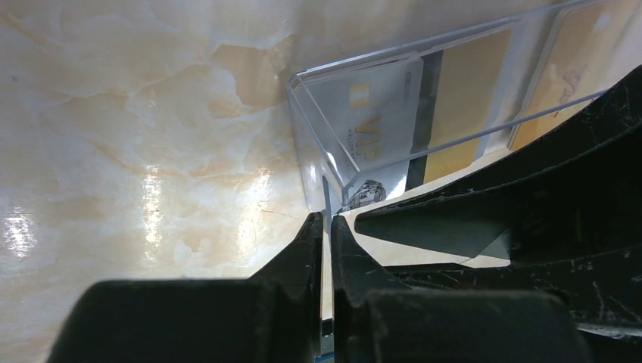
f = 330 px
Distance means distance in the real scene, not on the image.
From the spot at pixel 160,97 to the spot at pixel 193,42 it is 24 mm.
From the spot at pixel 341,129 to the spot at pixel 148,91 it is 81 mm.
From the spot at pixel 316,178 to the spot at pixel 556,26 it is 148 mm.
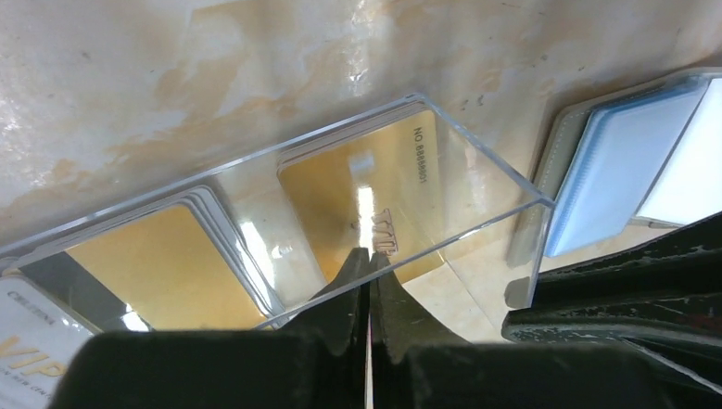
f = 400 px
From the spot at pixel 677,55 to the spot at pixel 464,7 it is 119 mm.
From the spot at pixel 82,262 to the spot at pixel 513,35 it is 156 mm.
From the spot at pixel 398,168 to the spot at pixel 581,113 it is 86 mm.
